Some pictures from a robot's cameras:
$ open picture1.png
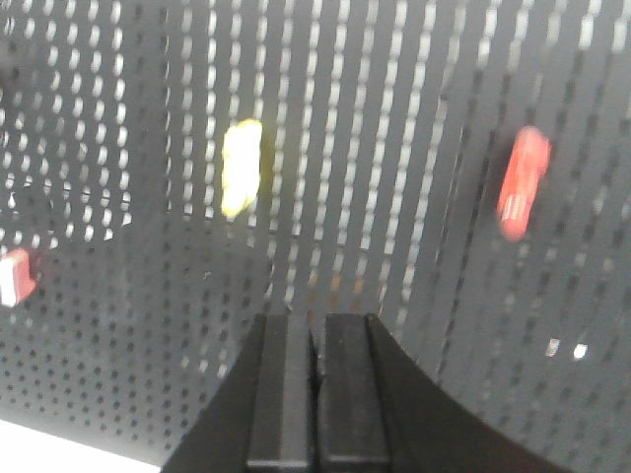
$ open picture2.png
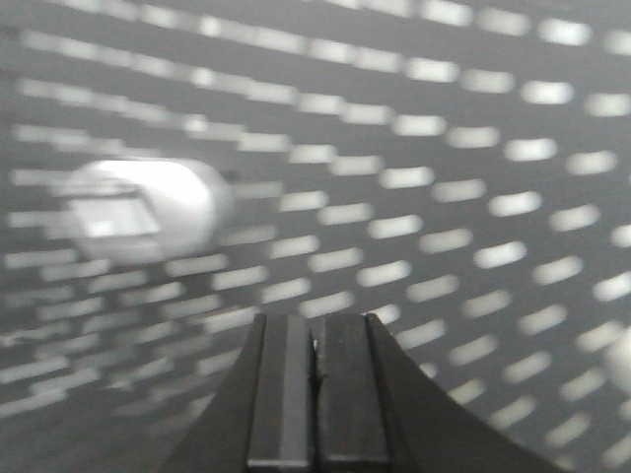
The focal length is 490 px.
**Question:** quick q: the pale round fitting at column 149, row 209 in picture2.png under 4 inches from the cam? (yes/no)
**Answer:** No.

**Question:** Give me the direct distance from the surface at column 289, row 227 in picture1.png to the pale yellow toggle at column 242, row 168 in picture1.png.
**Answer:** 2.3 inches.

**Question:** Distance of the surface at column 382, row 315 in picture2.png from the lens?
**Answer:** 6.5 inches.

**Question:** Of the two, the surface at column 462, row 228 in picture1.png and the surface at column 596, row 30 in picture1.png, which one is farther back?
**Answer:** The surface at column 462, row 228 in picture1.png.

